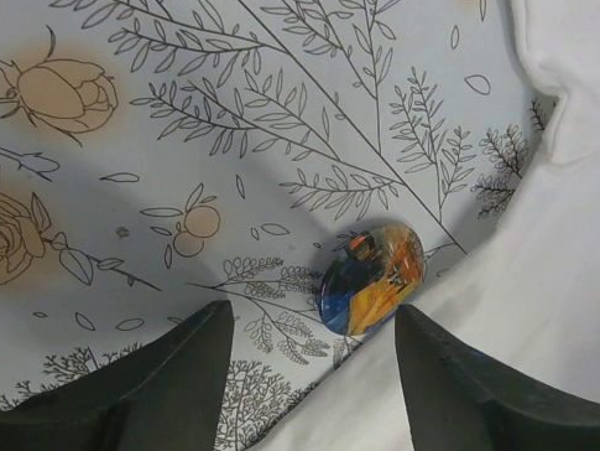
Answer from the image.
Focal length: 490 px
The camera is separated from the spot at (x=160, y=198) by 127 mm.
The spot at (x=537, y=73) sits 149 mm from the camera.
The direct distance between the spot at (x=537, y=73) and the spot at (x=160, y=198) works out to 119 mm.
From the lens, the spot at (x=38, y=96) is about 106 mm away.
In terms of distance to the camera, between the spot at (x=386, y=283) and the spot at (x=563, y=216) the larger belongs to the spot at (x=563, y=216).
